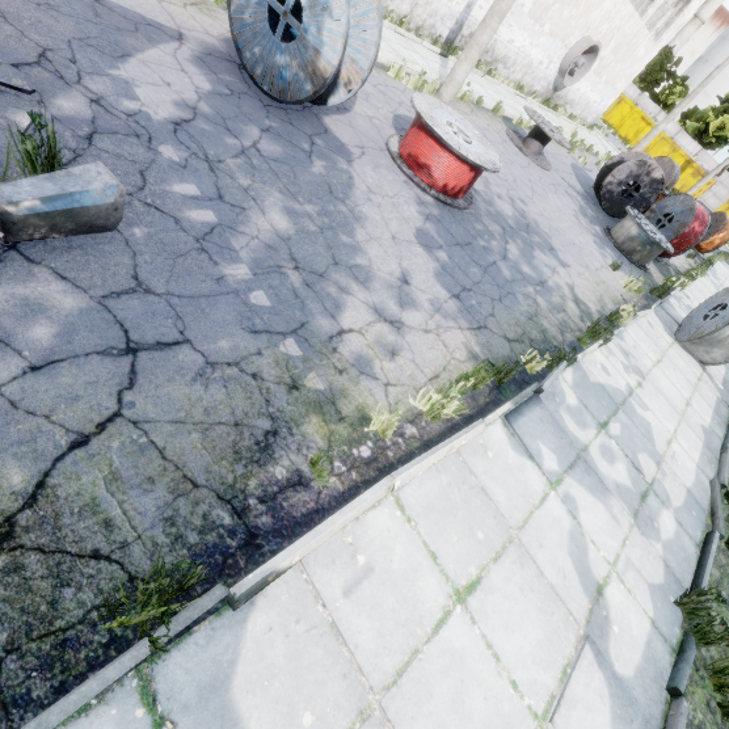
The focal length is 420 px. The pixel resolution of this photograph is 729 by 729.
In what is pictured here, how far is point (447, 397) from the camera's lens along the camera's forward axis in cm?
429

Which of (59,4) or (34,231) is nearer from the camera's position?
(34,231)

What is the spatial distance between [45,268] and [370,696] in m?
3.70

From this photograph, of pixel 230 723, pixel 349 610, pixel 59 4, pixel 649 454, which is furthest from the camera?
pixel 649 454

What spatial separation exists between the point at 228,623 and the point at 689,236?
1777 centimetres

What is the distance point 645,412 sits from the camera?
7097 millimetres

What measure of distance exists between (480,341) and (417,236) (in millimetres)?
2005

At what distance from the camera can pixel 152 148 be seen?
456 centimetres

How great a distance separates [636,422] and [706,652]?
10.8 ft

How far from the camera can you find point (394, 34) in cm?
1366

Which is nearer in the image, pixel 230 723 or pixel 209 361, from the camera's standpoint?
pixel 230 723

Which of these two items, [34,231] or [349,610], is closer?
[349,610]

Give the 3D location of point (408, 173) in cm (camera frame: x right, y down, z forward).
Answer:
(81, -343, 756)

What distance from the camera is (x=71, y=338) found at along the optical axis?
2999mm

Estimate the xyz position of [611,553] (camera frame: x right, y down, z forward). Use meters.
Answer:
(2.77, 2.12, 4.51)

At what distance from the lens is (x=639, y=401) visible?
23.6ft

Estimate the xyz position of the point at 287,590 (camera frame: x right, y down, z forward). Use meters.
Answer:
(-0.49, 1.47, 2.73)

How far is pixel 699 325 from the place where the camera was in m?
10.1

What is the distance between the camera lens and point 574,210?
1297cm

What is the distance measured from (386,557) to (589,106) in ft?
109

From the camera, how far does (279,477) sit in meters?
3.15

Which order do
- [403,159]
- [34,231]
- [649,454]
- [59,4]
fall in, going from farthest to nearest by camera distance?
1. [403,159]
2. [649,454]
3. [59,4]
4. [34,231]

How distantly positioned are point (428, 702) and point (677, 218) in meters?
17.3
